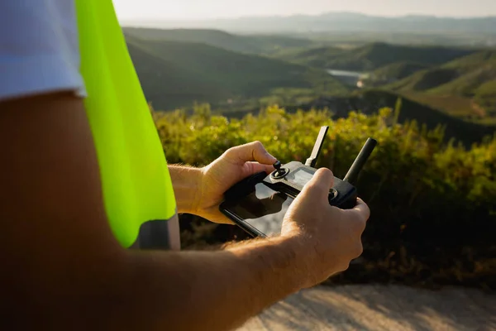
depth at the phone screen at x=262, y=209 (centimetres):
75.8
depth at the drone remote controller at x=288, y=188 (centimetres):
76.6
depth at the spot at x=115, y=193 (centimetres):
54.1
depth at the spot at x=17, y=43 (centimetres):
47.0
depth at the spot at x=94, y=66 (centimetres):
52.6
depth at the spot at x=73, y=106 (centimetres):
48.7
